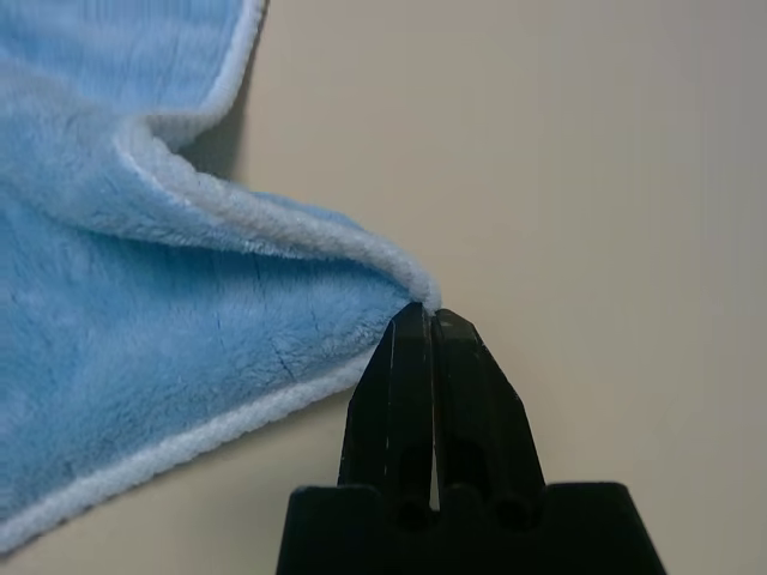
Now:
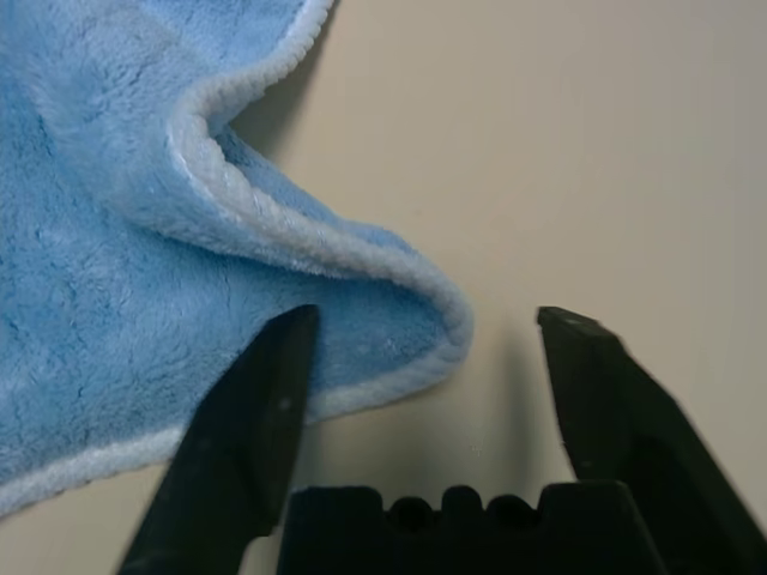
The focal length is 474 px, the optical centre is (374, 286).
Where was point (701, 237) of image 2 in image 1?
[616, 216]
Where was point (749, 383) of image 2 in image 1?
[685, 340]
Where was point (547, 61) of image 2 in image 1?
[449, 85]
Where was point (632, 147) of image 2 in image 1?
[538, 147]
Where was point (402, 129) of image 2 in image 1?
[325, 161]
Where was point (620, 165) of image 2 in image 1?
[530, 164]
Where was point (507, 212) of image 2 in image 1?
[432, 219]
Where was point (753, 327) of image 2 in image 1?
[679, 288]
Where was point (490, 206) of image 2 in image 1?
[415, 216]
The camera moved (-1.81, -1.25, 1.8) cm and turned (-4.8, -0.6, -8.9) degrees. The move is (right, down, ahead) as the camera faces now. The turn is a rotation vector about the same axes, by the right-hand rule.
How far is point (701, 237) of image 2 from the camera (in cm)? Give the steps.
Match in image 1: (616, 216)
Lens distortion: small
Without the rotation = (616, 216) rotated by (4.8, 0.6, 8.9) degrees = (637, 214)
Parallax in x = 637 - 701 = -64 px
Pixels from centre = 637 - 374 = 263 px
Depth = (focal length * move right - pixels from centre * move ahead) / parallax = (474 * (-1.81) - 263 * 1.8) / (-64) = (-857.94 - 473.4) / (-64) = -1331.34 / (-64) = 20.8 cm
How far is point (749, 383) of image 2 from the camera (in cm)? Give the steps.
Match in image 1: (685, 340)
Lens distortion: small
Without the rotation = (685, 340) rotated by (4.8, 0.6, 8.9) degrees = (680, 348)
Parallax in x = 680 - 749 = -69 px
Pixels from centre = 680 - 374 = 306 px
Depth = (focal length * move right - pixels from centre * move ahead) / parallax = (474 * (-1.81) - 306 * 1.8) / (-69) = (-857.94 - 550.8) / (-69) = -1408.74 / (-69) = 20.4 cm
